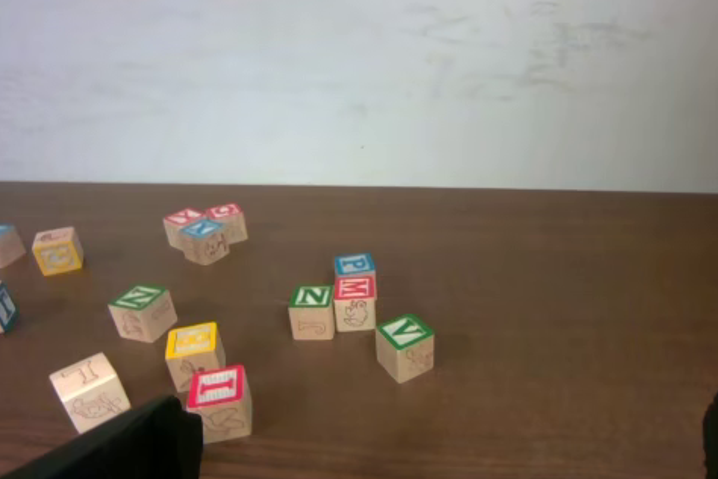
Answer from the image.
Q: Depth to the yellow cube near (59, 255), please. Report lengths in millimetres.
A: approx. 444 millimeters
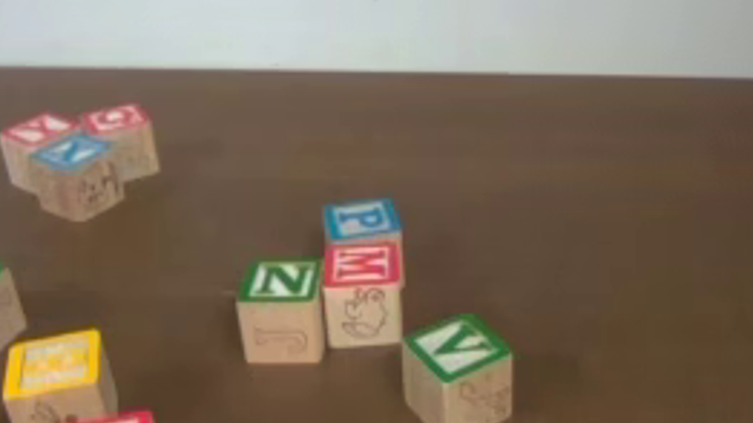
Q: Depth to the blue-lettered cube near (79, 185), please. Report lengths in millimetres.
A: approx. 456 millimeters
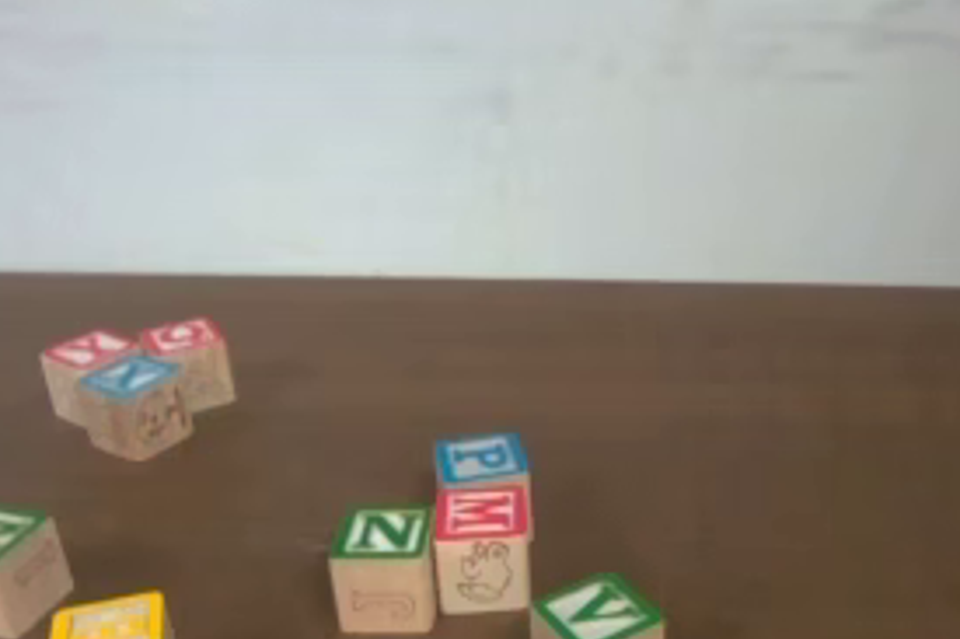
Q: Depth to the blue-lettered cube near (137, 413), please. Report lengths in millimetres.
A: approx. 455 millimeters
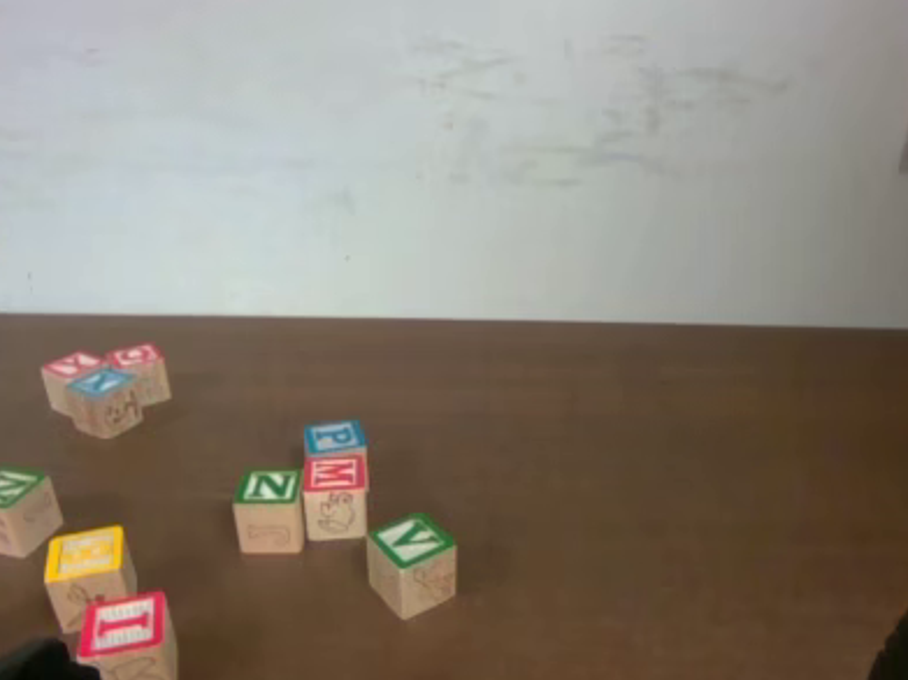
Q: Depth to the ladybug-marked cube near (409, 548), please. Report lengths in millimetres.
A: approx. 330 millimeters
